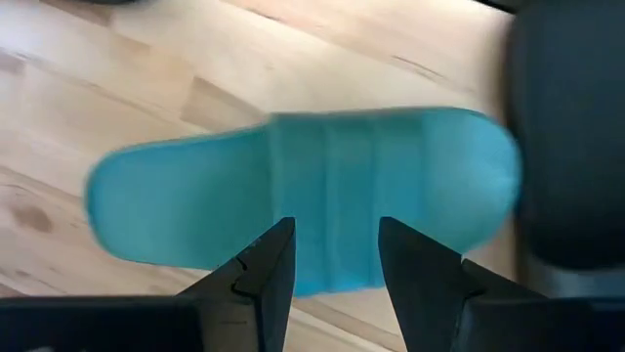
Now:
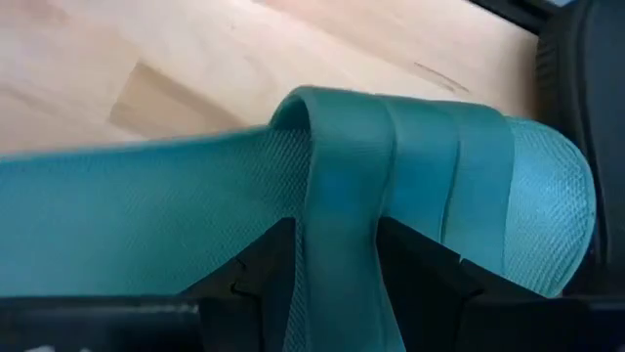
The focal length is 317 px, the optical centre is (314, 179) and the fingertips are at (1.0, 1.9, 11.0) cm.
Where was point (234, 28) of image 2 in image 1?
[258, 45]
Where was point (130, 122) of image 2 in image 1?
[193, 118]
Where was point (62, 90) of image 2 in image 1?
[152, 98]
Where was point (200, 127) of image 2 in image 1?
[238, 119]
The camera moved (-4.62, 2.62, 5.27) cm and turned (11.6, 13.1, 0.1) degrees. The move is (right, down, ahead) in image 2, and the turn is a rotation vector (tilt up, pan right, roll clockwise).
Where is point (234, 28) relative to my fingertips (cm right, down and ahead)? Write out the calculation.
Match in image 1: (258, 45)
Lens distortion: small
Corrected for the turn = (258, 45) rotated by (-11.6, -13.1, -0.1) degrees = (185, 110)
Shift in y = 110 - 28 = 82 px
Pixels from centre = 110 - 179 = -69 px
Depth = (focal length * move down - pixels from centre * move ahead) / shift = (317 * 2.62 - (-69) * 5.27) / 82 = (830.54 - (-363.63)) / 82 = 1194.17 / 82 = 14.6 cm
Right of the camera = (x - centre x) * depth / focal length = (234 - 314) * 14.6 / 317 = -3.7 cm
Down from the camera = (y - centre y) * depth / focal length = (28 - 179) * 14.6 / 317 = -7.0 cm
From the fingertips = (right, down, depth) - fingertips = (-3.7, -7.0, 14.6) - (1.0, 1.9, 11.0) = (-4.7, -8.9, 3.6) cm
Would the fingertips close on that exact spot? no
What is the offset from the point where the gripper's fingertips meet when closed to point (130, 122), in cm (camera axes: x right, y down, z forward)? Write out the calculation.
Match in image 1: (193, 118)
Lens distortion: small
Corrected for the turn = (193, 118) rotated by (-11.6, -13.1, -0.1) degrees = (104, 180)
Shift in y = 180 - 122 = 58 px
Pixels from centre = 180 - 179 = 1 px
Depth = (focal length * move down - pixels from centre * move ahead) / shift = (317 * 2.62 - 1 * 5.27) / 58 = (830.54 - 5.27) / 58 = 825.27 / 58 = 14.2 cm
Right of the camera = (x - centre x) * depth / focal length = (130 - 314) * 14.2 / 317 = -8.2 cm
Down from the camera = (y - centre y) * depth / focal length = (122 - 179) * 14.2 / 317 = -2.6 cm
From the fingertips = (right, down, depth) - fingertips = (-8.2, -2.6, 14.2) - (1.0, 1.9, 11.0) = (-9.2, -4.5, 3.2) cm
Would the fingertips close on that exact spot? no
